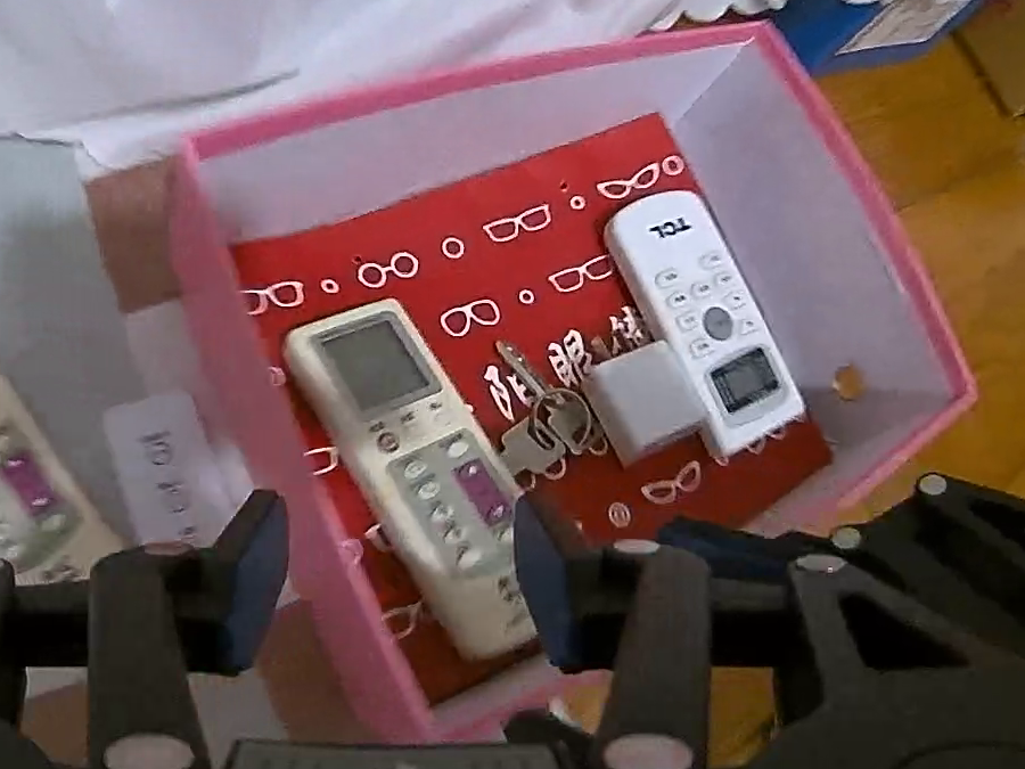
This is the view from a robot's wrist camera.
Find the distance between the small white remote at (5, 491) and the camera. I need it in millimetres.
Close to 296 mm.

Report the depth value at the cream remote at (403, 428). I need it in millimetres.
Estimated at 313 mm.

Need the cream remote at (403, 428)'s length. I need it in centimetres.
close to 14.0 cm

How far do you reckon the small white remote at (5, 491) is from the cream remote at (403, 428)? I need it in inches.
Close to 6.1 in.

